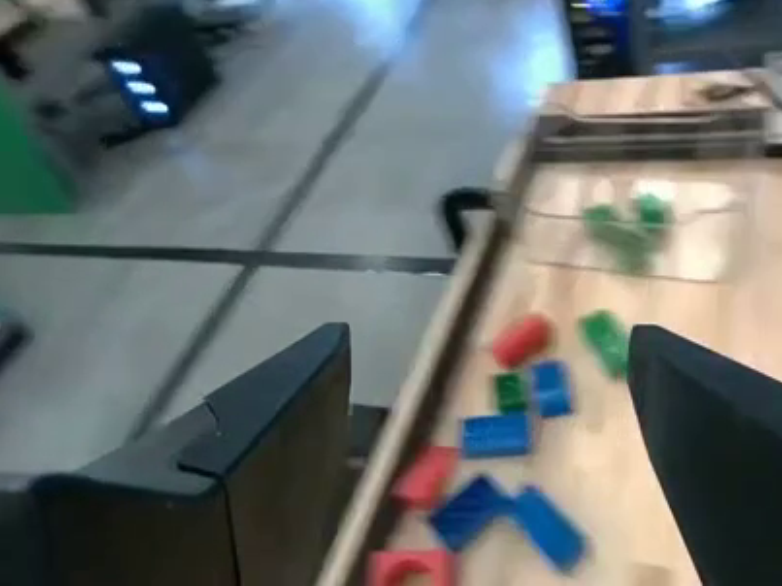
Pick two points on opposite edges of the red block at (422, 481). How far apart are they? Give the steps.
Actual size ≈ 5.8 cm
Endpoints: (412, 506), (437, 447)
Size in pixels = √((437 - 412)² + (506 - 447)²) = 64 px
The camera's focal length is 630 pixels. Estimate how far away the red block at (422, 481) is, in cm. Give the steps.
Distance = focal length × actual size / size in pixels = 630 × 5.8 / 64 = 57.1 cm
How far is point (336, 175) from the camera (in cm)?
259.6
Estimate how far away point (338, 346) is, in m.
0.093
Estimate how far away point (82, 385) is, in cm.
215.5
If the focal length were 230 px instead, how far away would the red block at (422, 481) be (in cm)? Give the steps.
Distance = focal length × actual size / size in pixels = 230 × 5.8 / 64 = 20.8 cm
